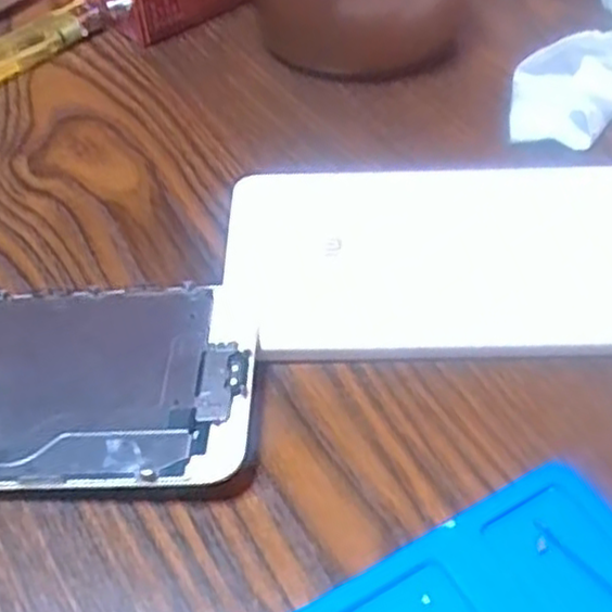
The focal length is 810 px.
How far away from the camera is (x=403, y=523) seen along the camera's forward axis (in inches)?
7.65

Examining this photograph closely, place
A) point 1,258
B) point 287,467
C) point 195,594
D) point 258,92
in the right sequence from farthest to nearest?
point 258,92 > point 1,258 > point 287,467 > point 195,594

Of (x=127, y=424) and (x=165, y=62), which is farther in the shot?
(x=165, y=62)

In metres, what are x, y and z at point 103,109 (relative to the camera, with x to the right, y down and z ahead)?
(-0.081, -0.079, 0.325)

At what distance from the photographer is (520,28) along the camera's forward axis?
337mm

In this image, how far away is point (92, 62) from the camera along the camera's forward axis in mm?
355

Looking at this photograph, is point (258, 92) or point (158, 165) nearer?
point (158, 165)

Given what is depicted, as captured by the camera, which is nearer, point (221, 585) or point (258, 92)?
point (221, 585)

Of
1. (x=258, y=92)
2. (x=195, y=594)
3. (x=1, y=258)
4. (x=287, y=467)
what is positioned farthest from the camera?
(x=258, y=92)

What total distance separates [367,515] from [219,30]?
0.241 m

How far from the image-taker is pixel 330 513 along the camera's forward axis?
0.197 m

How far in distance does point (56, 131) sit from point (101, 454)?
0.531 ft

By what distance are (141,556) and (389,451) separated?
6.6 cm

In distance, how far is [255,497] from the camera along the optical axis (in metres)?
0.200

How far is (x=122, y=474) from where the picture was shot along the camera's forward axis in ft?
0.641

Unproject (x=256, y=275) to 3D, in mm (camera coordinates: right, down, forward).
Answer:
(-16, -10, 257)

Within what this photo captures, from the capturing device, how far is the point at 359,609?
0.177 m

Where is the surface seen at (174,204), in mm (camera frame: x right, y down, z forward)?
(-45, -35, 278)

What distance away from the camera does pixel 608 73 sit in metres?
0.306

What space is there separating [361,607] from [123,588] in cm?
5.5

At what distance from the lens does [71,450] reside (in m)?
0.202

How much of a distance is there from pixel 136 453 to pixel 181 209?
0.337ft
